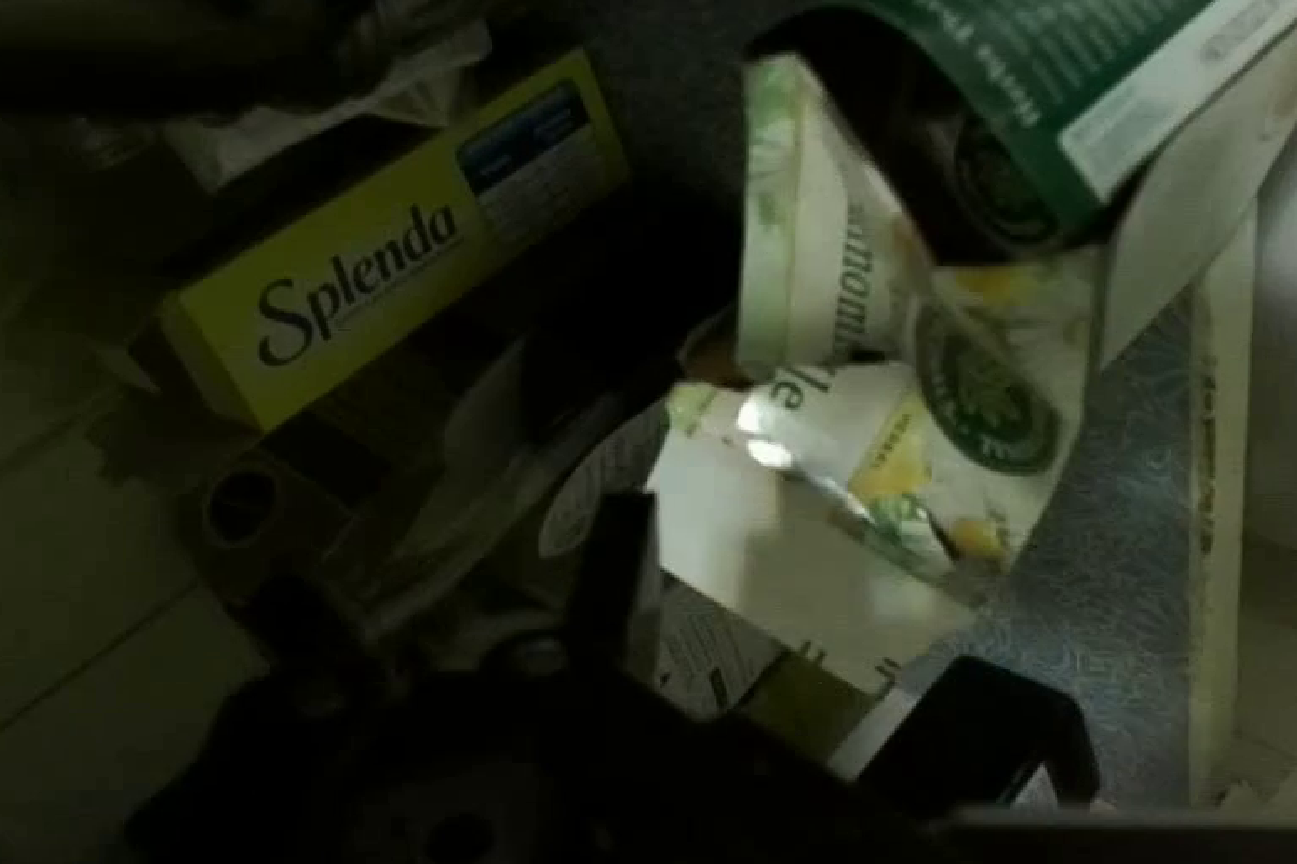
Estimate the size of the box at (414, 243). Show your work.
True size: about 15.0 cm
Edges: (189, 379), (611, 125)
Apparent size = sqrt((611 - 189)^2 + (379 - 125)^2) = 493 px
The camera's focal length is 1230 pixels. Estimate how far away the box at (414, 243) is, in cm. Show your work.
Depth = focal length * true size / apparent size = 1230 * 15.0 / 493 = 37.4 cm
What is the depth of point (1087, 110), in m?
0.16
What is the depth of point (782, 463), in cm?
21.8
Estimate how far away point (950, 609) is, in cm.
21.0
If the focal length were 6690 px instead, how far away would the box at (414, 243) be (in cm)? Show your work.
Depth = focal length * true size / apparent size = 6690 * 15.0 / 493 = 203.5 cm
